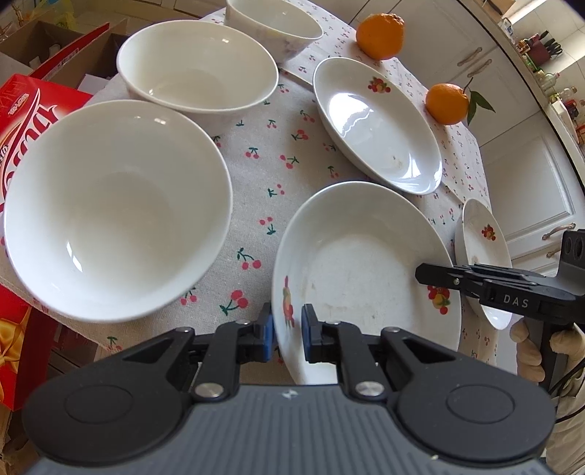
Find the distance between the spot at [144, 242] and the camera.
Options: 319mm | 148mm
148mm
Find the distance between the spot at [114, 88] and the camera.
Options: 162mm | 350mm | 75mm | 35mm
162mm
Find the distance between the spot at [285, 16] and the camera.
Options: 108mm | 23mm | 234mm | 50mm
234mm
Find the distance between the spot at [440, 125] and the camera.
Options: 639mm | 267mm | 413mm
413mm
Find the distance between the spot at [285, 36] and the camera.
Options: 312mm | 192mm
192mm
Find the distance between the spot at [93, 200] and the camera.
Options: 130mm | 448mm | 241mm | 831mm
130mm
